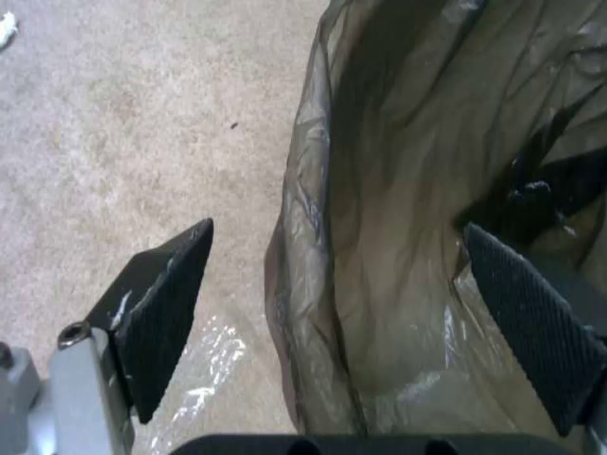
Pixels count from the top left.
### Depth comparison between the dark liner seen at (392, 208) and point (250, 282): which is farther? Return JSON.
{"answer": "point (250, 282)"}

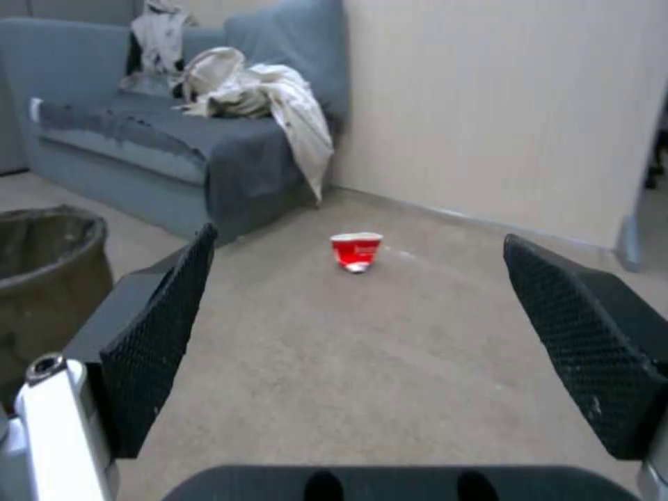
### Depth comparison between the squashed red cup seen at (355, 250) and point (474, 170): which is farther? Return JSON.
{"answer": "point (474, 170)"}

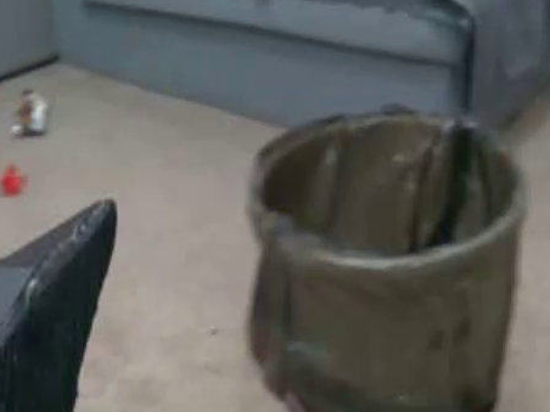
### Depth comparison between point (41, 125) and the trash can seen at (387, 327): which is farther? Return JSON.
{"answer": "point (41, 125)"}

